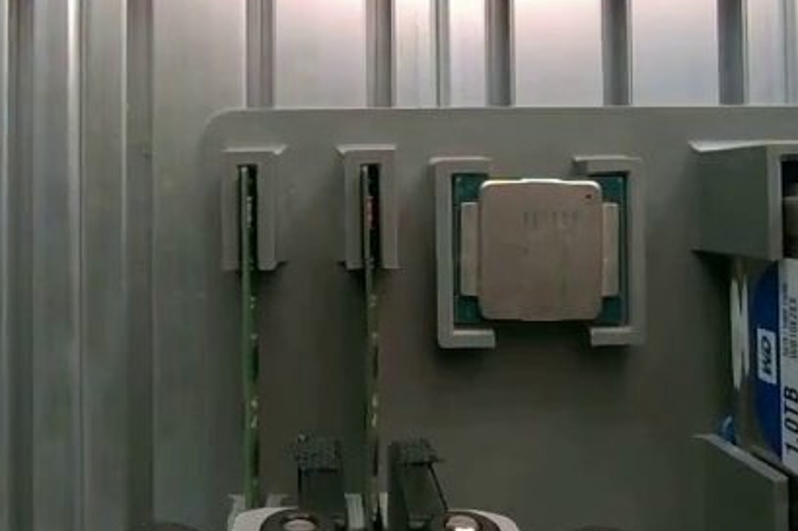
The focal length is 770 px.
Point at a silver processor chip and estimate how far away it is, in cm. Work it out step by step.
Pixel: (544, 267)
Edges: (542, 179), (542, 319)
Apparent span = 319 - 179 = 140 px
Real span ~ 4.3 cm
Distance from the camera = focal length * real span / apparent span = 770 * 4.3 / 140 = 23.6 cm
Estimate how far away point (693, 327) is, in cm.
24.8
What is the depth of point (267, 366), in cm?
24.6
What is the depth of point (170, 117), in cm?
25.3
